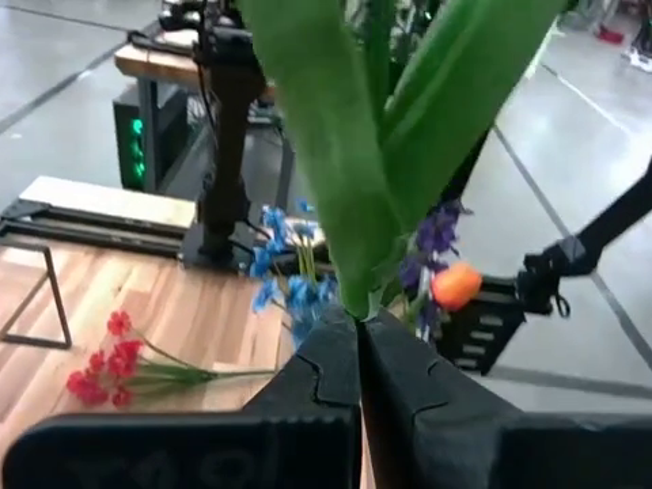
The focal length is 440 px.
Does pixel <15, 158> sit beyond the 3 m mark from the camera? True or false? false
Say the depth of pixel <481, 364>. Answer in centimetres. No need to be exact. 92 cm
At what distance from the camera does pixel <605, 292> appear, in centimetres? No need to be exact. 245 cm
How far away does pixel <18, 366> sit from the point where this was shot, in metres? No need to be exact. 0.57 m
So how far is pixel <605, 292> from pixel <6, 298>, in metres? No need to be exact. 2.76 m
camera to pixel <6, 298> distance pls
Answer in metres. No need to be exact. 0.47 m
